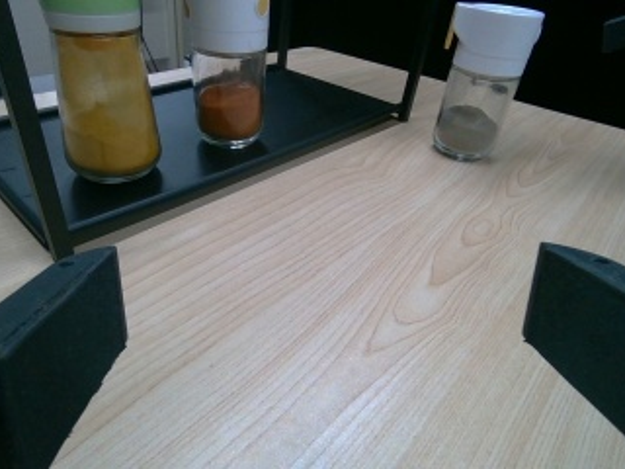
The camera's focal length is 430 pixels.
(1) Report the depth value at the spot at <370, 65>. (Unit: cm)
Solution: That's 69.4 cm.
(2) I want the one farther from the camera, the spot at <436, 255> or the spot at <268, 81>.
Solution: My answer is the spot at <268, 81>.
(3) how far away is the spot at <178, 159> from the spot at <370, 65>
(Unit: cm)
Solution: It comes to 45.8 cm.
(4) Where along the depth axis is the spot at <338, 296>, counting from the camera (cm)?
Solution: About 24.9 cm.
